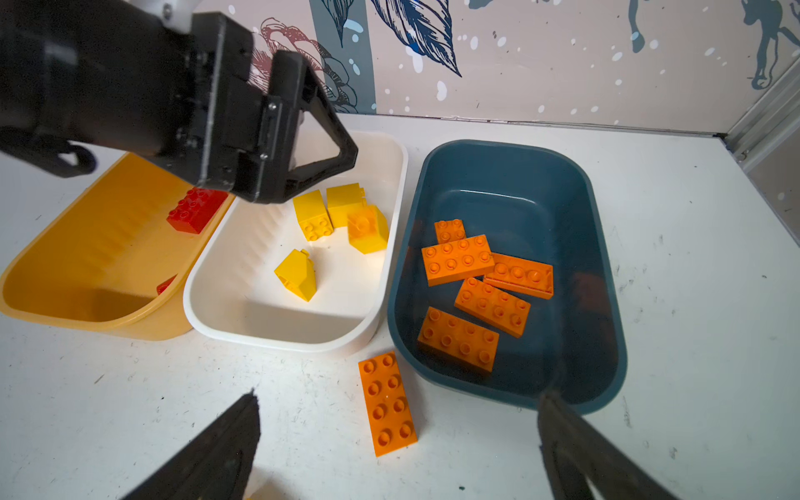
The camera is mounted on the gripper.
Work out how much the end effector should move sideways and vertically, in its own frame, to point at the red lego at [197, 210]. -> left: 23.8 centimetres and down: 2.3 centimetres
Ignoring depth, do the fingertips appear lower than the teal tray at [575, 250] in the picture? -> yes
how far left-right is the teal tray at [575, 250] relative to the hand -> right: 16.6 centimetres
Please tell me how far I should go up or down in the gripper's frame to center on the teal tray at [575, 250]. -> down: 3.3 centimetres
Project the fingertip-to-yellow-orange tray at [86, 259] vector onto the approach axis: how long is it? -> roughly 18.9 centimetres
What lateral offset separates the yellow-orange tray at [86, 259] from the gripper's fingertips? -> left: 32.5 centimetres
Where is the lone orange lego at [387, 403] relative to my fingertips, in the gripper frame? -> left: 0.9 centimetres, down: 10.9 centimetres and forward: 8.0 centimetres
